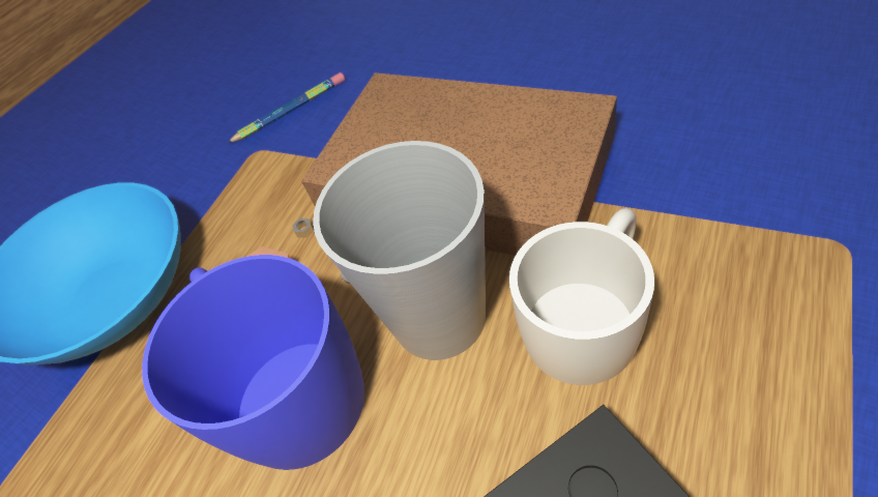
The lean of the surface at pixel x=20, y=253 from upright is 26°.
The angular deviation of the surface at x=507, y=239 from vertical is 0°.
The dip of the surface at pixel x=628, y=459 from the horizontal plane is 0°.
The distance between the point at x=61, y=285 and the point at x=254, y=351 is 18.8 centimetres.
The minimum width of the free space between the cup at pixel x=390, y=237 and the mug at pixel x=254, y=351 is 1.1 centimetres.
